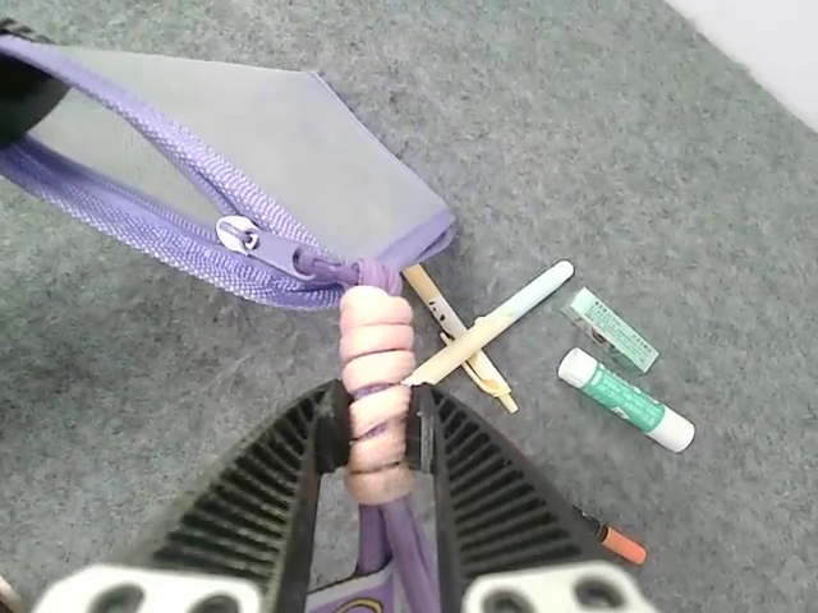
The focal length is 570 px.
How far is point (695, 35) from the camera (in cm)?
44.7
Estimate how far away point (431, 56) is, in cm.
38.1
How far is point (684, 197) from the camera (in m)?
0.40
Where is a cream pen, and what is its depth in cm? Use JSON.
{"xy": [492, 330], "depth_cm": 32.3}
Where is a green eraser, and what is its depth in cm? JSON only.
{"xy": [614, 330], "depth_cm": 33.7}
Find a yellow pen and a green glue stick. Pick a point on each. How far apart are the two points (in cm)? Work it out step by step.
Yellow pen: at (441, 313), depth ~ 32.8 cm
Green glue stick: at (626, 400), depth ~ 32.2 cm
Difference across the image ~ 11.4 cm
Depth difference = 32.8 - 32.2 = 0.6 cm
Total distance = sqrt(difference across the image**2 + depth difference**2) = sqrt(11.4**2 + 0.6**2) = 11.4 cm
